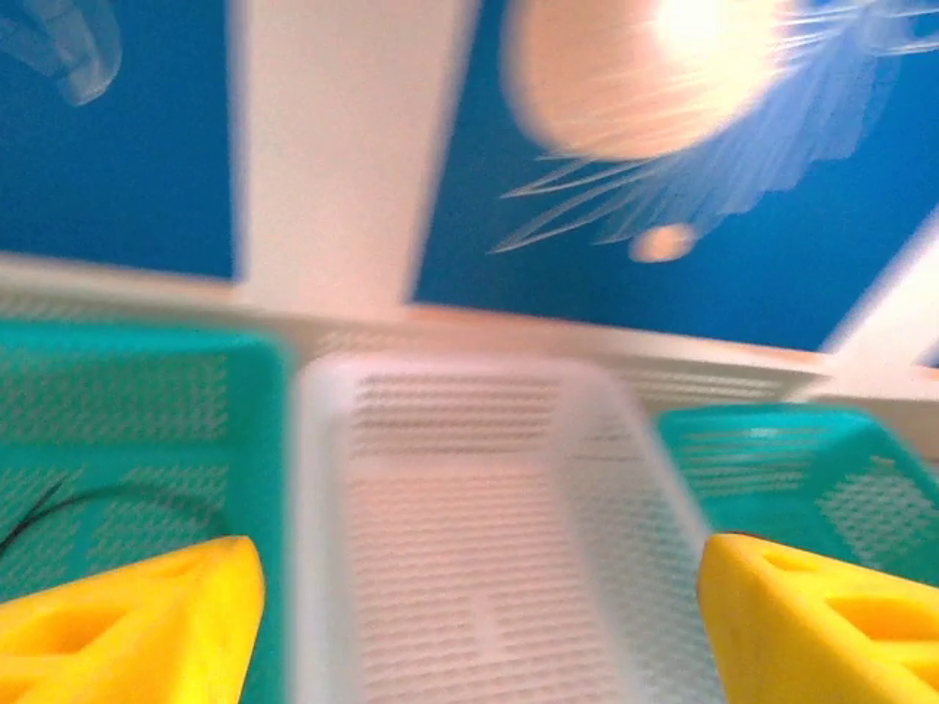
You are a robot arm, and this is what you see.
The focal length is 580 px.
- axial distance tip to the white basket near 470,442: 34.7 cm.
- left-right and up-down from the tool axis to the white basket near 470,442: Left 0.4 cm / down 21.5 cm.
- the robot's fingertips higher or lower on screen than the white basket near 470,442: Lower.
